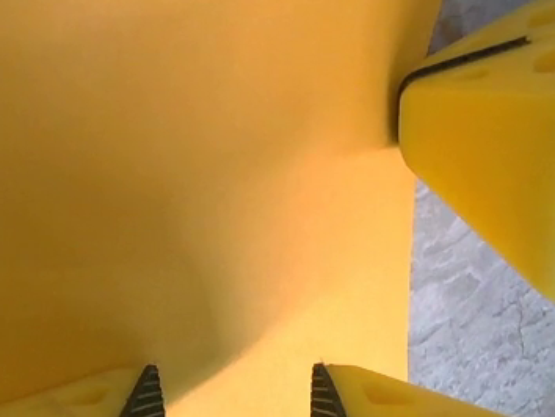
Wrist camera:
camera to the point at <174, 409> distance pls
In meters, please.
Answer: Somewhere near 0.100 m.
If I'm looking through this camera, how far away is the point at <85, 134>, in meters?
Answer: About 0.076 m.
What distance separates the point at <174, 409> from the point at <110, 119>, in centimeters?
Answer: My estimate is 4.9 cm.
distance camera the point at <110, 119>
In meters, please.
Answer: Roughly 0.077 m.
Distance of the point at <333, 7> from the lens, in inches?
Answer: 3.8 in.
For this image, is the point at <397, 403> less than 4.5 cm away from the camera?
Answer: No
